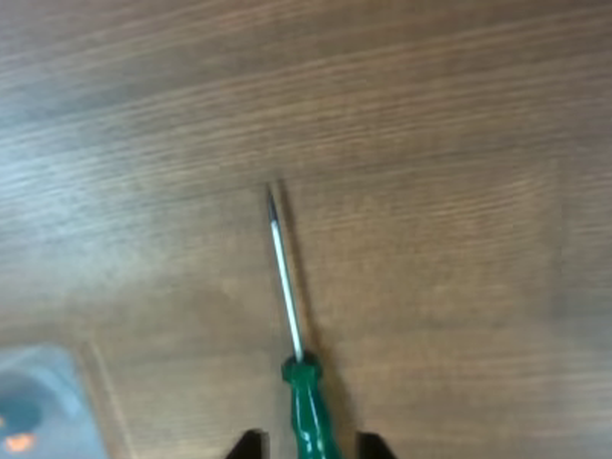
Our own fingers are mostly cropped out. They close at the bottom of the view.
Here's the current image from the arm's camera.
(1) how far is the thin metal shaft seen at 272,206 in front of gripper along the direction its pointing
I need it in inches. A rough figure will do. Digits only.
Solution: 4
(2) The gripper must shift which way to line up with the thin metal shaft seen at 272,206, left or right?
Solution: left
